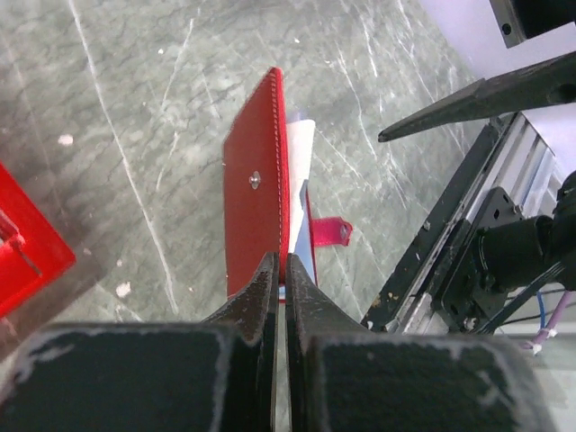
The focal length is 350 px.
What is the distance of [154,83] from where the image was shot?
24.5cm

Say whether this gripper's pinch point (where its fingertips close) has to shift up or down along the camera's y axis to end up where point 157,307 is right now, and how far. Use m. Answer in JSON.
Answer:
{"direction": "down", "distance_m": 0.033}

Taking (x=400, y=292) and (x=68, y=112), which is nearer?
(x=68, y=112)

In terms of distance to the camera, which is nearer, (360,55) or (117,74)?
(117,74)

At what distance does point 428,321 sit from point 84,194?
28.2cm

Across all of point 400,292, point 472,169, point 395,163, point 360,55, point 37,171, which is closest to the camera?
point 37,171

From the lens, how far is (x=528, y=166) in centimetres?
48.5

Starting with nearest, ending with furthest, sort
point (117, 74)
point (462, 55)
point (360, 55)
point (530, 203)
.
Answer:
1. point (117, 74)
2. point (360, 55)
3. point (530, 203)
4. point (462, 55)

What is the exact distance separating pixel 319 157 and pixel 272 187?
15.4 cm

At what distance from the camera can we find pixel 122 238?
205 millimetres

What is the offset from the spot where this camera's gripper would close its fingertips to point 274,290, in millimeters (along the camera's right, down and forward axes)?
(-5, 2, -47)

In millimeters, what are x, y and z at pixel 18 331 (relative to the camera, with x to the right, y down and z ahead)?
(-131, 55, 170)

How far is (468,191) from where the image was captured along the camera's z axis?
409mm

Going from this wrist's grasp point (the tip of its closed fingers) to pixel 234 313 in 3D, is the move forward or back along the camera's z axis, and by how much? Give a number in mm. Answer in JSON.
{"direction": "back", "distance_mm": 66}

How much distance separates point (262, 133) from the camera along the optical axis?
0.560 feet

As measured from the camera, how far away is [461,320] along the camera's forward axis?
12.38 inches

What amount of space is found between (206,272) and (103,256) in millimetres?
60

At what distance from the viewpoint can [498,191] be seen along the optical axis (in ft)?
1.336

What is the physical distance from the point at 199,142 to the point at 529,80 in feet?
0.633

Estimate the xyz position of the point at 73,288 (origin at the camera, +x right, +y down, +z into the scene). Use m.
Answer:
(-0.114, 0.037, 0.186)

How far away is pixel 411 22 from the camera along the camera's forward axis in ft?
1.475

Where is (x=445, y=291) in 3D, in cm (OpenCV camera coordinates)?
(14.2, 6.5, 31.4)

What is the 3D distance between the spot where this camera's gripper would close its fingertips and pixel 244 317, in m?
0.068

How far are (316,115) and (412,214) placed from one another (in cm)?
13.1

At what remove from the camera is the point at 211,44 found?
28.0 cm

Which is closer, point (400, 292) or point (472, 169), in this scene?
point (400, 292)
